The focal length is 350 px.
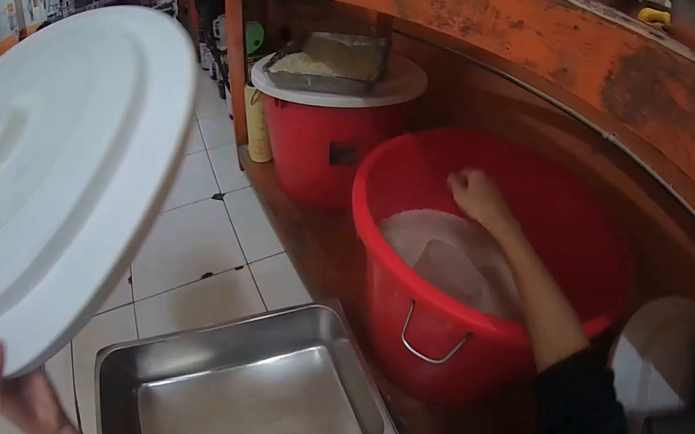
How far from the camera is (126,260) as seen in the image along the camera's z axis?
0.224 meters

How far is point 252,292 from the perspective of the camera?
39.49 inches

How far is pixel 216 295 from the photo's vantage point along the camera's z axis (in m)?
0.967

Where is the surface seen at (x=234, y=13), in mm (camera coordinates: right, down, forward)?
(-396, -729, 1032)

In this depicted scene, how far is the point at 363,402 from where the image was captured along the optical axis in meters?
0.650

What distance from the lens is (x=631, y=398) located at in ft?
0.805

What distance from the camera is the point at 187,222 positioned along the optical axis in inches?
47.57

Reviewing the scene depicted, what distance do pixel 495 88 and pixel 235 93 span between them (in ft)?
3.210

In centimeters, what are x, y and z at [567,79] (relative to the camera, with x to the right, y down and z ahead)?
(14.4, -9.4, 18.3)

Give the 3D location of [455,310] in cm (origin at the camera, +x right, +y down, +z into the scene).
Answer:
(12.3, 10.5, 37.0)

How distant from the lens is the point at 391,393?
0.673 meters

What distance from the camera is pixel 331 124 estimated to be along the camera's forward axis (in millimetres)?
898

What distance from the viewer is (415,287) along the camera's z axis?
391mm
